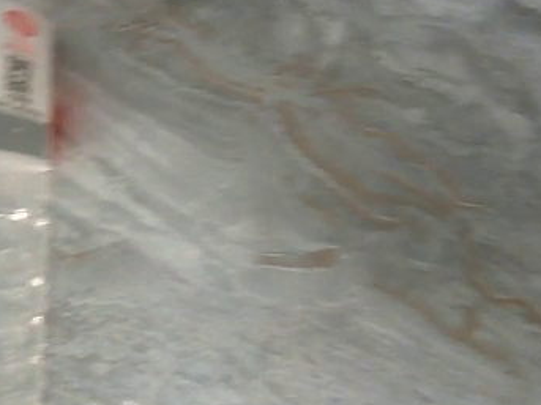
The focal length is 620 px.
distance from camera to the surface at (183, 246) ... 203 mm
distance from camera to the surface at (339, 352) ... 188 mm
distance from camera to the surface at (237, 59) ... 202 mm
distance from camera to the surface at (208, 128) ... 203 mm
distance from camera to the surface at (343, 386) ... 187 mm
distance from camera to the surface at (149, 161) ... 208 mm
